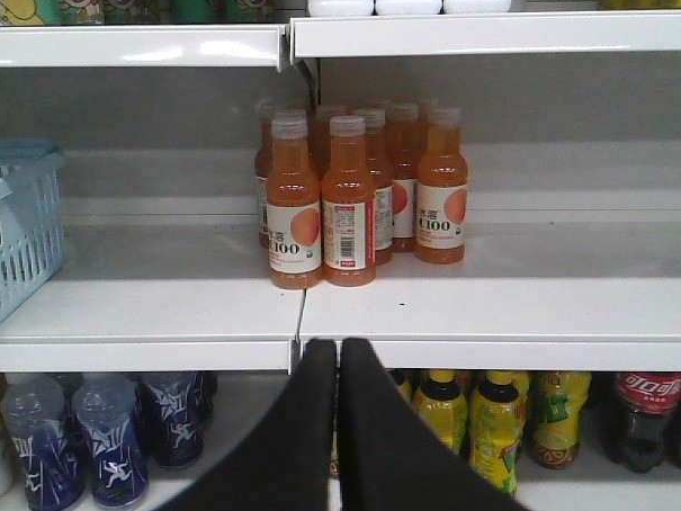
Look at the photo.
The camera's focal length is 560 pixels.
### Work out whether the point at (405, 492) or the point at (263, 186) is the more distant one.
The point at (263, 186).

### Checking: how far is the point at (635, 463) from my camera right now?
77.7 centimetres.

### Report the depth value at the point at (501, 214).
86.5 centimetres.

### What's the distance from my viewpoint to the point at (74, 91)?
81.3 centimetres.

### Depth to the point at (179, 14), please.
72.0 centimetres.

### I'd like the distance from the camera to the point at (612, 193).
85.0 centimetres.

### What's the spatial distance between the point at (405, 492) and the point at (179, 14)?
77.0 centimetres.

